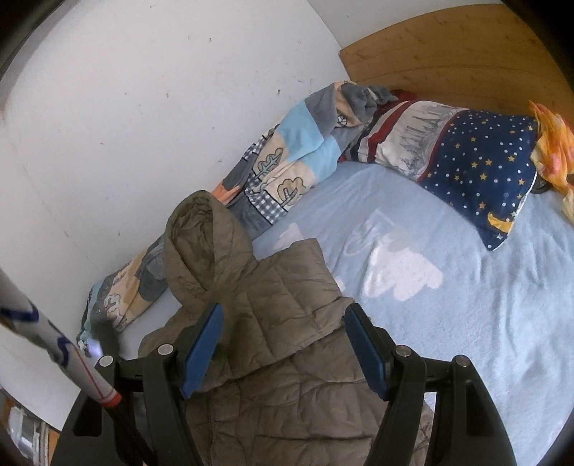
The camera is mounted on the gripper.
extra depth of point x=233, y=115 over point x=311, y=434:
0.72 m
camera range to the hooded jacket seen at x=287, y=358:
0.27 m
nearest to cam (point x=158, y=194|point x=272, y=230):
point x=272, y=230
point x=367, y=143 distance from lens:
0.59 m
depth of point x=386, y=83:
0.68 m
